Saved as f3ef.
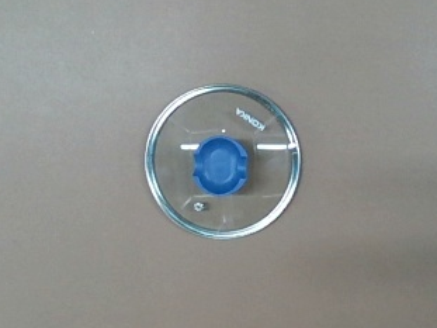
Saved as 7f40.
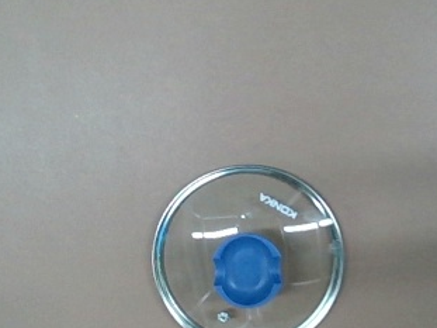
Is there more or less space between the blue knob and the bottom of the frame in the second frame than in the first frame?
less

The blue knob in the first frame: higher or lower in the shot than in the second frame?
higher

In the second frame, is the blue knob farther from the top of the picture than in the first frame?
yes

